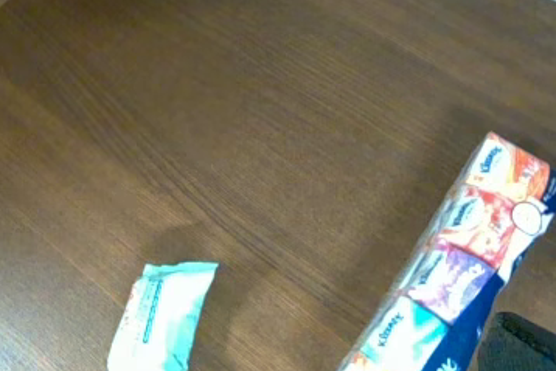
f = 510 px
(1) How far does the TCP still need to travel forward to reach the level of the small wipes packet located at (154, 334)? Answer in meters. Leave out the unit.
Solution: 0.22
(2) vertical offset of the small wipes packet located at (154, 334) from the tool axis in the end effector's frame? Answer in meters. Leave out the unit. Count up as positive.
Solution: -0.21
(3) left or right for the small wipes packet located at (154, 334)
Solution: left
